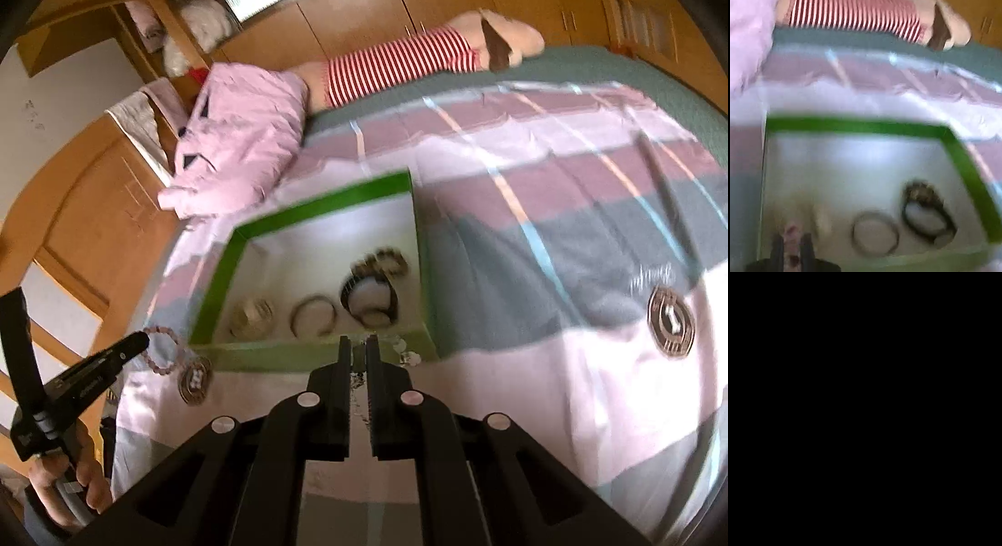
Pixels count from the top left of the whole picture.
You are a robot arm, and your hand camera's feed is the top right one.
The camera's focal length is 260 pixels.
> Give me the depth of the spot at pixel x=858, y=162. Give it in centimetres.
39.1
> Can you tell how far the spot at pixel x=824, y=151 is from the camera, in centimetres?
37.7
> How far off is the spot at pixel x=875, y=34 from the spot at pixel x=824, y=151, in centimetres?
74.7
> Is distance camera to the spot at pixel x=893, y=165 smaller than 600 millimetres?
yes
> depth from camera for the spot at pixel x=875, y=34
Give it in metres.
0.982
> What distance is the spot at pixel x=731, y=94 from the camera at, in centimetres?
45.3
